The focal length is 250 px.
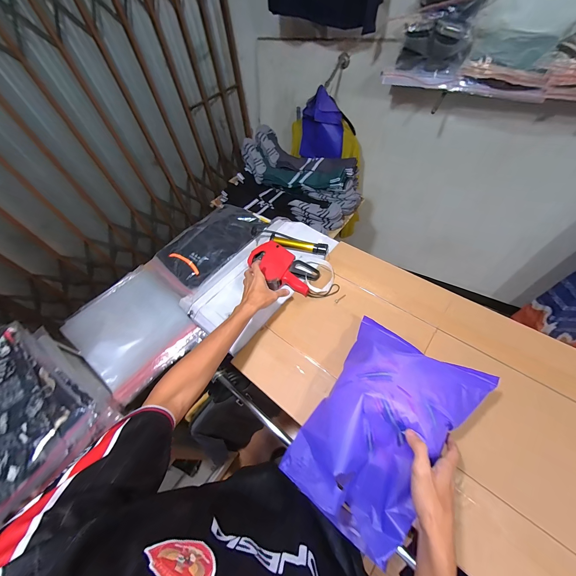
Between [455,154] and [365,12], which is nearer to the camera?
[365,12]

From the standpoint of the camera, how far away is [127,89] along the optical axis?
1.320 meters

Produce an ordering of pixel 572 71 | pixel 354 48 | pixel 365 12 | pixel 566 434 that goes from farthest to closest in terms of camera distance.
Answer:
pixel 354 48
pixel 365 12
pixel 572 71
pixel 566 434

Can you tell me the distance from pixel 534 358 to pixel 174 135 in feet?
6.553

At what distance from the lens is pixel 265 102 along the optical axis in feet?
5.550

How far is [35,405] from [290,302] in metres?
0.565

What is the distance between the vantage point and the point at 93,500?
22.7 centimetres

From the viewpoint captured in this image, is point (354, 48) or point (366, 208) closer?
point (354, 48)

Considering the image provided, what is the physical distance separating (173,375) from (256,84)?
190.2 centimetres

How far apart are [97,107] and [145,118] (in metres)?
0.231

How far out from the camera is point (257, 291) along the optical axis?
0.595 m

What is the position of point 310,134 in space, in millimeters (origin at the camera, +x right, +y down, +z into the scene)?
(119, -807, 1312)

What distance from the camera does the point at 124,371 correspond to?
0.726 metres

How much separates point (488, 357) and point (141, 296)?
1.025 meters

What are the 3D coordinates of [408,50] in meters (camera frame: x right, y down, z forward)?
(0.500, -0.984, 1.036)

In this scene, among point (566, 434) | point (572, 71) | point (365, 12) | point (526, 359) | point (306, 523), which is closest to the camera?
point (306, 523)

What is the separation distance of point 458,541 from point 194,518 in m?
0.443

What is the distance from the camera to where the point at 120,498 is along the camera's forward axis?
0.786ft

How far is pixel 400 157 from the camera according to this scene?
1469 mm

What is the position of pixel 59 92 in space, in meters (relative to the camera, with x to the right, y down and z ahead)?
(-1.070, -0.915, 1.172)

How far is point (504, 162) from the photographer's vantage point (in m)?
1.269

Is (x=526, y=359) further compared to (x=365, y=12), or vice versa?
(x=365, y=12)

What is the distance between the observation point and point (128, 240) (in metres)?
1.675
